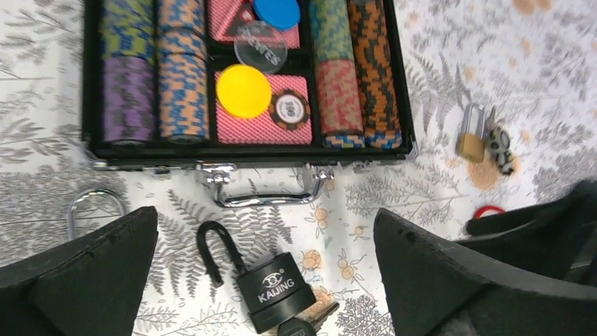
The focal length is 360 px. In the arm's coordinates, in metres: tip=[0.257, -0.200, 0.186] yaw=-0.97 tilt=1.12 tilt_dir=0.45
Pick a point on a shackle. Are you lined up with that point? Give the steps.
Shackle: pixel (210, 225)
Going straight down, the gripper lands at: (209, 232)
Error right in the picture: about 0.002 m
Error up in the picture: about 0.006 m
Picture right, in the arm's axes = (cos(yaw), sin(yaw)) = (cos(-0.97), sin(-0.97)) = (0.565, -0.825)
Picture up, in the arm's axes = (-sin(yaw), cos(yaw)) = (0.825, 0.565)
Move = error right * picture right + error up * picture up = 0.002 * (0.565, -0.825) + 0.006 * (0.825, 0.565) = (0.006, 0.002) m
New position = tip + move = (0.257, -0.200) + (0.006, 0.002) = (0.263, -0.198) m
Length of the move = sqrt(0.006^2 + 0.002^2) = 0.006 m
Lined up (within 0.02 m)? 0.006 < 0.02, so yes
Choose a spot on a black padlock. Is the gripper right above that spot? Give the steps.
Black padlock: pixel (277, 292)
Going straight down, the gripper lands at: (209, 232)
Error right in the picture: about 0.057 m
Error up in the picture: about -0.048 m
Picture right, in the arm's axes = (cos(yaw), sin(yaw)) = (cos(-0.97), sin(-0.97)) = (0.565, -0.825)
Picture up, in the arm's axes = (-sin(yaw), cos(yaw)) = (0.825, 0.565)
Move = error right * picture right + error up * picture up = 0.057 * (0.565, -0.825) + (-0.048) * (0.825, 0.565) = (-0.007, -0.074) m
New position = tip + move = (0.257, -0.200) + (-0.007, -0.074) = (0.250, -0.274) m
Length of the move = sqrt((-0.007)^2 + (-0.074)^2) = 0.074 m
Lined up (within 0.02 m)? 0.074 >= 0.02, so no
